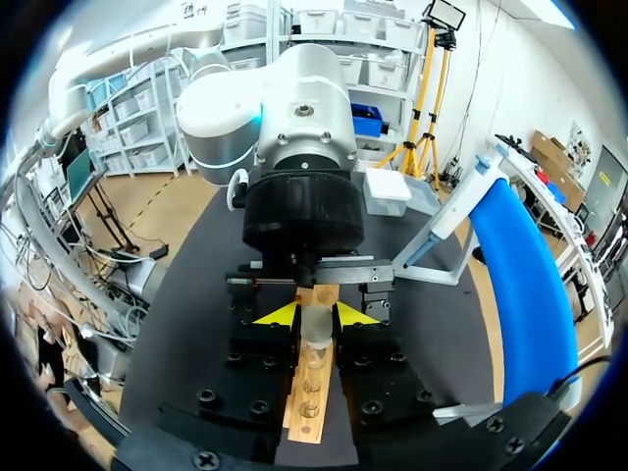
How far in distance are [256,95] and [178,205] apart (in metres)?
2.042

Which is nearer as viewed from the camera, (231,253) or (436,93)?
(231,253)

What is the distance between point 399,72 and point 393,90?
6.90 inches

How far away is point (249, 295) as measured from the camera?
0.496ft

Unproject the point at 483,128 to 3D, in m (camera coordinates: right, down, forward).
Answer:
(1.997, -1.222, 1.678)

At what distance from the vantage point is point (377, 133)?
1.519 meters

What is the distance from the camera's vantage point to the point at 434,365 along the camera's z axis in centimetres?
25.2

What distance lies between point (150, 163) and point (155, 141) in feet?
1.539

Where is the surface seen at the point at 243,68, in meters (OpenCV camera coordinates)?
(-0.629, -1.361, 1.276)

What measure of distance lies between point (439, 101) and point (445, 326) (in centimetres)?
184.1

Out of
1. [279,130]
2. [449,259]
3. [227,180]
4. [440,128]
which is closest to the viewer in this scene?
[279,130]

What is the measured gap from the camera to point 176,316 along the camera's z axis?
0.983 feet

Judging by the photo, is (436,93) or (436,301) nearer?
(436,301)

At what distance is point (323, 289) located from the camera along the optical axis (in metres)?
0.272

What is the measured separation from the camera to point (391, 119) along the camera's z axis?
1919 millimetres

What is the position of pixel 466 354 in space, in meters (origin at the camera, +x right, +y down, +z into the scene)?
(0.272, 0.230, 0.253)

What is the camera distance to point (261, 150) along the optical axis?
166mm

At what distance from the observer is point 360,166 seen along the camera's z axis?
1848 millimetres

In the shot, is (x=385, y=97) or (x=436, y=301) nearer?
(x=436, y=301)

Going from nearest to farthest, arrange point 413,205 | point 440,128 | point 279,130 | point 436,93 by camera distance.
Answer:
1. point 279,130
2. point 413,205
3. point 436,93
4. point 440,128

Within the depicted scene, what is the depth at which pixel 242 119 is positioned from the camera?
7.54 inches

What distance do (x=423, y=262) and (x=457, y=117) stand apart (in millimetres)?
2274

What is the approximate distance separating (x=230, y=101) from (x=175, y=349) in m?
0.390
